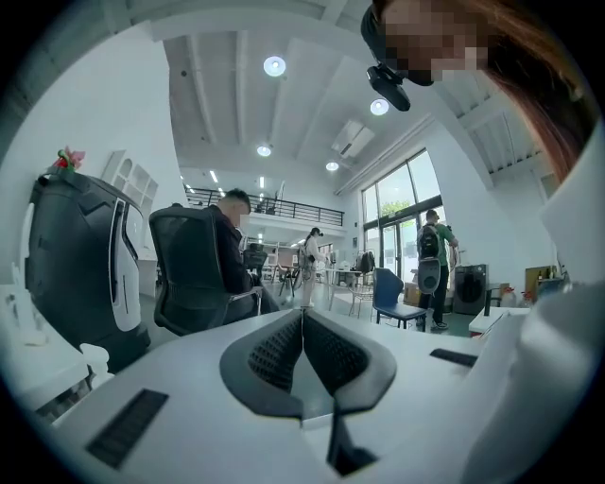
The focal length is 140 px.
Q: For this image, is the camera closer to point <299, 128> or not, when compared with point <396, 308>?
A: no
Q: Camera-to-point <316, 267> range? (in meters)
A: ~2.78 m
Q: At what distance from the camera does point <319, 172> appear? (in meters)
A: ~6.75 m
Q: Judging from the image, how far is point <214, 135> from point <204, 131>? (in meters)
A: ~0.43 m
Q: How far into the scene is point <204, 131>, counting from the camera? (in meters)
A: ~4.28 m
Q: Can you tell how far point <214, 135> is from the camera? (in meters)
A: ~4.60 m
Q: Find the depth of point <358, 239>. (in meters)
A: ~6.04 m
